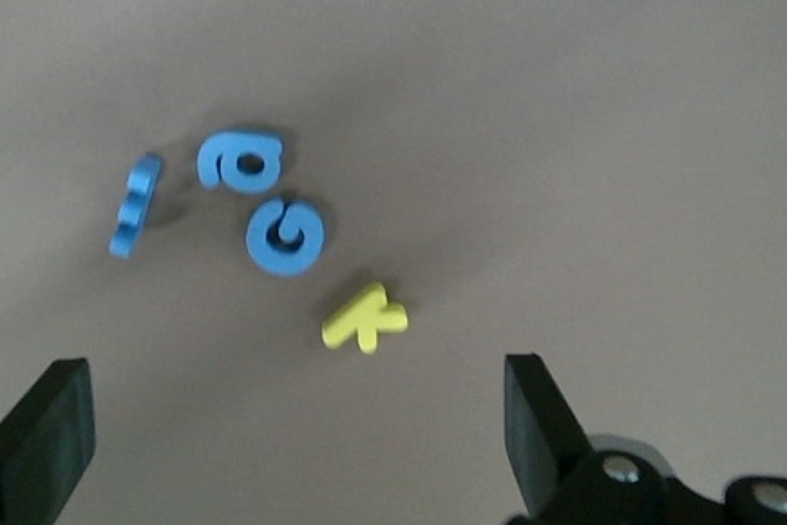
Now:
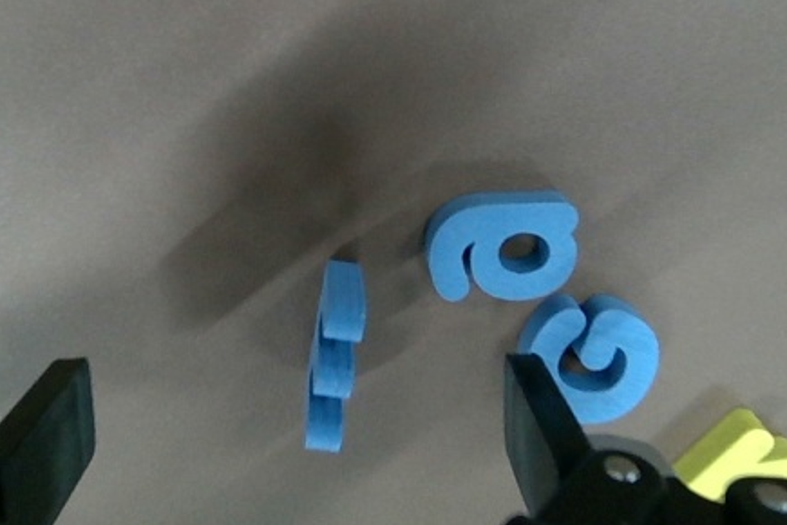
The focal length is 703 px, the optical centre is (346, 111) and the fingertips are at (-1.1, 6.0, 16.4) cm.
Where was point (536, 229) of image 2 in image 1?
[258, 151]
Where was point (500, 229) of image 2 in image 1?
[238, 148]
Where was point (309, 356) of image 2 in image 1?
[121, 203]
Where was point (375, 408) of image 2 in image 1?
[159, 248]
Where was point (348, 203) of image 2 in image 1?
[159, 125]
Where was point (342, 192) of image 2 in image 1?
[157, 119]
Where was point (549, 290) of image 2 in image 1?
[262, 188]
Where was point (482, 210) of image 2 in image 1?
[230, 137]
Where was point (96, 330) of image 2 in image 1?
out of view
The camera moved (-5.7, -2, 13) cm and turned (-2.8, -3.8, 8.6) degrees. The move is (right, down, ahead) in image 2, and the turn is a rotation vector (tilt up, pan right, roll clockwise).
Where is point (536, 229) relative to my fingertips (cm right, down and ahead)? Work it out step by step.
Same point in image 1: (258, 151)
Lens distortion: small
Corrected for the turn = (258, 151) rotated by (2.8, 3.8, -8.6) degrees = (309, 126)
Parallax in x = 309 − 536 = -227 px
Pixels from centre = 309 − 346 = -37 px
Depth = (focal length × move right − pixels from centre × move ahead) ÷ parallax = (703 × (-5.7) − (-37) × 13) ÷ (-227) = (-4007.1 − (-481)) ÷ (-227) = -3526.1 ÷ (-227) = 15.5 cm
Right of the camera = (x − centre x) × depth ÷ focal length = (536 − 346) × 15.5 ÷ 703 = 4.2 cm
Down from the camera = (y − centre y) × depth ÷ focal length = (229 − 111) × 15.5 ÷ 703 = 2.6 cm
Offset = (right, down, depth) − fingertips = (4.2, 2.6, 15.5) − (-1.1, 6.0, 16.4) = (5.3, -3.4, -0.9) cm
Would the fingertips close on that exact spot? no
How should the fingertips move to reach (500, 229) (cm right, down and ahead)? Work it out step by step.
Same point in image 1: (238, 148)
Lens distortion: small
Corrected for the turn = (238, 148) rotated by (2.8, 3.8, -8.6) degrees = (289, 126)
Parallax in x = 289 − 500 = -211 px
Pixels from centre = 289 − 346 = -57 px
Depth = (focal length × move right − pixels from centre × move ahead) ÷ parallax = (703 × (-5.7) − (-57) × 13) ÷ (-211) = (-4007.1 − (-741)) ÷ (-211) = -3266.1 ÷ (-211) = 15.5 cm
Right of the camera = (x − centre x) × depth ÷ focal length = (500 − 346) × 15.5 ÷ 703 = 3.4 cm
Down from the camera = (y − centre y) × depth ÷ focal length = (229 − 111) × 15.5 ÷ 703 = 2.6 cm
Offset = (right, down, depth) − fingertips = (3.4, 2.6, 15.5) − (-1.1, 6.0, 16.4) = (4.5, -3.4, -0.9) cm
Would the fingertips close on that exact spot? no
